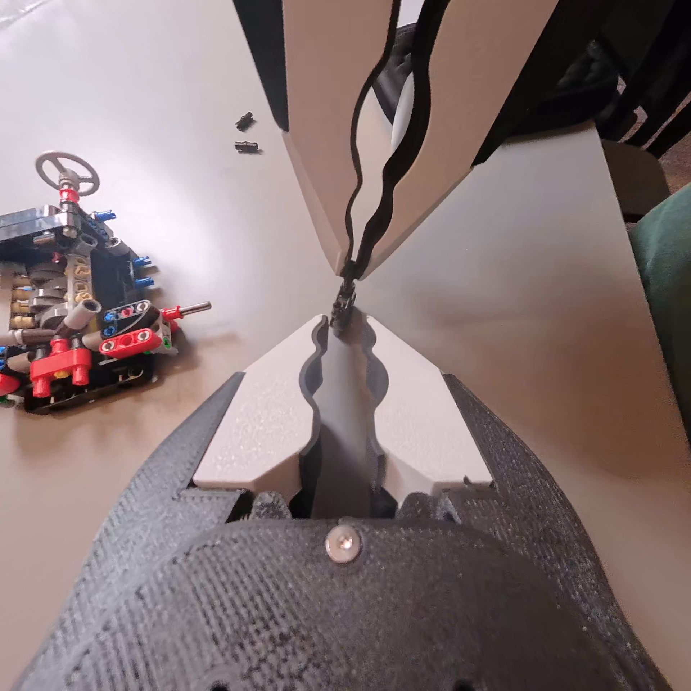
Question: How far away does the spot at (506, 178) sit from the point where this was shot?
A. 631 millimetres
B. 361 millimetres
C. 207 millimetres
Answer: C

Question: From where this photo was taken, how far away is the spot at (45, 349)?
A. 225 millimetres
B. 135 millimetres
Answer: B

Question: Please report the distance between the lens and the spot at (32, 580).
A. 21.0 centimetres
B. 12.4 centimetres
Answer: B

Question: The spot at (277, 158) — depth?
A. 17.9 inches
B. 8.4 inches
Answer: B

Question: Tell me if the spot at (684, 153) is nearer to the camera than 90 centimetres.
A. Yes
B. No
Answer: B

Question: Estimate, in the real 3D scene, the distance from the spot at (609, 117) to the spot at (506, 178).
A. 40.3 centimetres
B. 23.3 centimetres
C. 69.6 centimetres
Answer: C

